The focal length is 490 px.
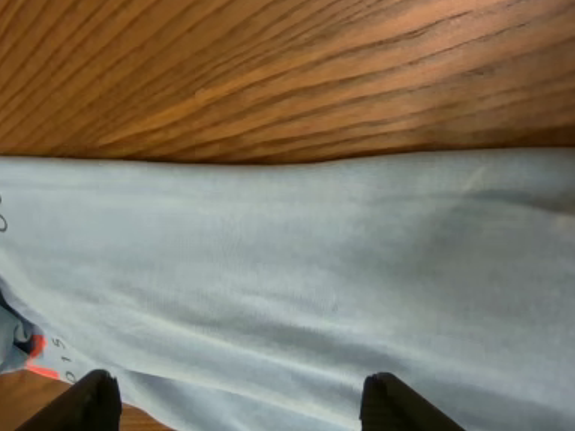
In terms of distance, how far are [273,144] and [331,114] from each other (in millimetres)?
30

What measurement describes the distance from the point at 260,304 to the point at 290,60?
119mm

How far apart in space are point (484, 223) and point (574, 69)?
5.6cm

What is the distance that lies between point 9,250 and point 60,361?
11.2cm

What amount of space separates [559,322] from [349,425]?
12.0 cm

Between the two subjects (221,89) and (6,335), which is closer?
(221,89)

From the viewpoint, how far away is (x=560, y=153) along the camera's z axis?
163 mm

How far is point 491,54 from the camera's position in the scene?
6.29 inches

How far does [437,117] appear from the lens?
17.5 centimetres

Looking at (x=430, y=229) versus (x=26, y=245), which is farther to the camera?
(x=26, y=245)

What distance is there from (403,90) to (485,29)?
0.103ft

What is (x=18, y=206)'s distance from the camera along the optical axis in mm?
298

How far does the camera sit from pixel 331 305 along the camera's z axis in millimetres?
226

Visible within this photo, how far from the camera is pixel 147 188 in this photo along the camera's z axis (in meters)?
0.249

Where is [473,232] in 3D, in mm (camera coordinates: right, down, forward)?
(67, 6, 185)

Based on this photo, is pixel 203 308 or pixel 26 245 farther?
pixel 26 245

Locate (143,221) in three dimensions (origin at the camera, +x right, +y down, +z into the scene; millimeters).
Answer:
(-79, 3, 261)

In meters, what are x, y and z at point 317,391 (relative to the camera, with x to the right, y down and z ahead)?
(0.015, 0.091, 0.254)

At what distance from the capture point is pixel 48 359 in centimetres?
38.7

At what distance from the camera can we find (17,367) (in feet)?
1.244

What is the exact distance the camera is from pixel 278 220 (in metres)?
0.221

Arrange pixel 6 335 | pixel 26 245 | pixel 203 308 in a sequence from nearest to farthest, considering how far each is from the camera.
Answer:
pixel 203 308, pixel 26 245, pixel 6 335

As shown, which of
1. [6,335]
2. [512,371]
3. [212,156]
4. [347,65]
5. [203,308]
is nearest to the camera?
[347,65]
